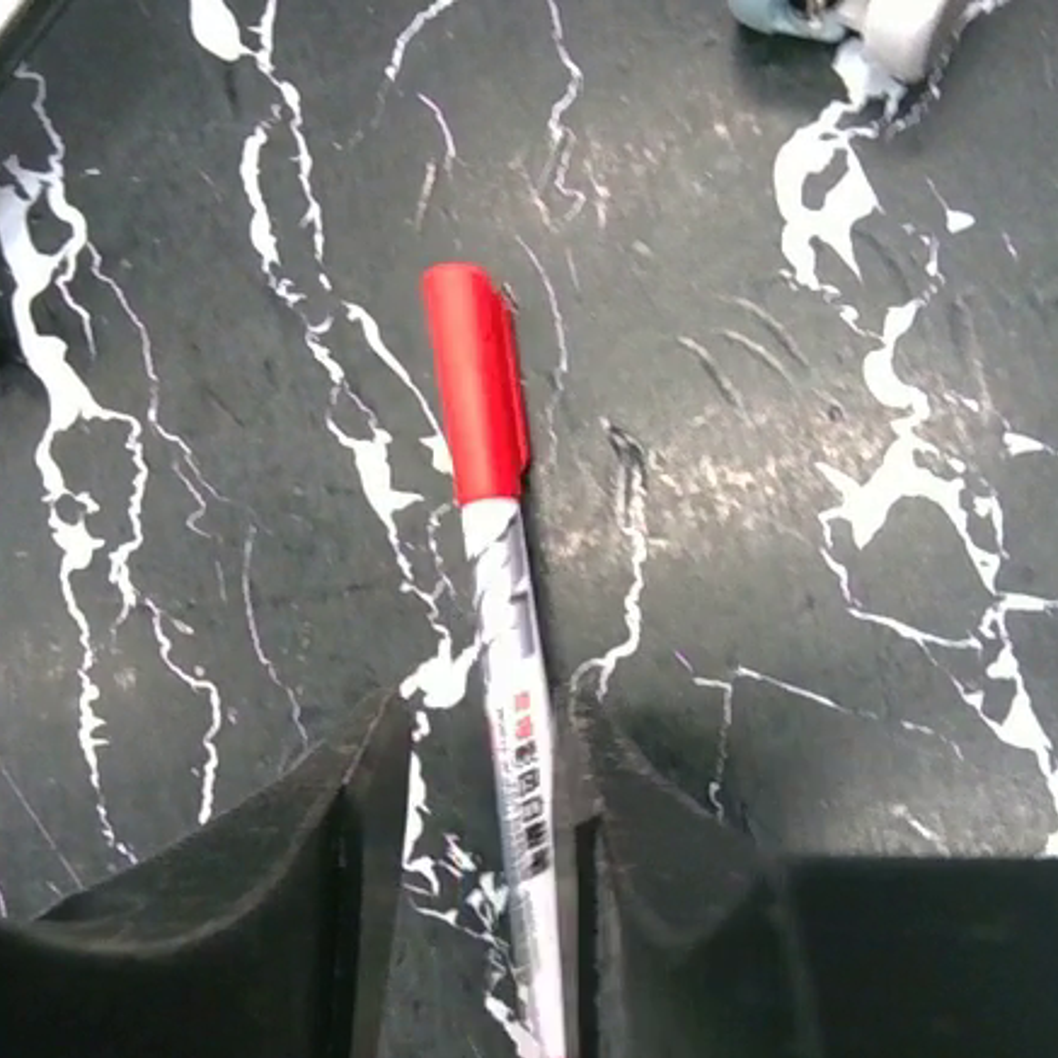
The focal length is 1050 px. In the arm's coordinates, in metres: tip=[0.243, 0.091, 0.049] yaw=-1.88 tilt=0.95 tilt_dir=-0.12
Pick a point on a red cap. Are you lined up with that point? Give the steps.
Red cap: pixel (463, 301)
Going straight down, the gripper lands at: (530, 704)
Gap right in the image ≈ -0.010 m
Gap up in the image ≈ 0.069 m
Image right, in the arm's axes = (cos(yaw), sin(yaw)) = (cos(-1.88), sin(-1.88)) = (-0.304, -0.953)
Image up, in the arm's axes = (-sin(yaw), cos(yaw)) = (0.953, -0.304)
Move = gap right × image right + gap up × image up = -0.010 × (-0.304, -0.953) + 0.069 × (0.953, -0.304) = (0.069, -0.011) m
Target = tip + move = (0.243, 0.091) + (0.069, -0.011) = (0.312, 0.080) m
Length of the move = √(0.069² + (-0.011)²) = 0.070 m
Lined up (within 0.02 m)? 0.070 ≥ 0.02, so no
